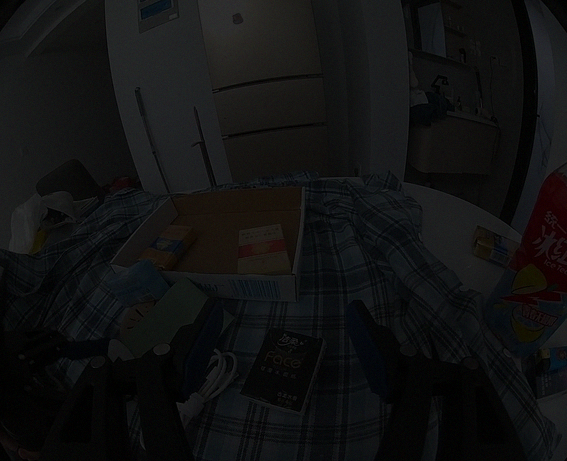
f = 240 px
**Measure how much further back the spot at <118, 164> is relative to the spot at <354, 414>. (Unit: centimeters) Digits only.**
256.5

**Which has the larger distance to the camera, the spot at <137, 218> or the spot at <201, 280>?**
spot at <137, 218>

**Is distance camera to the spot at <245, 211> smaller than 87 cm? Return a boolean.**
True

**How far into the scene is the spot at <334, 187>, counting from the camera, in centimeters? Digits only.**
36.7

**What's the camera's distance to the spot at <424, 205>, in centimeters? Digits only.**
35.6

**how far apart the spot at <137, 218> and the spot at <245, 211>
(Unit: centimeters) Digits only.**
21.5

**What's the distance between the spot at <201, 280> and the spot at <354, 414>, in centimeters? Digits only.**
18.5

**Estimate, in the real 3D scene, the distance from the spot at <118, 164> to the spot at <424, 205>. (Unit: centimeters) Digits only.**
363.1

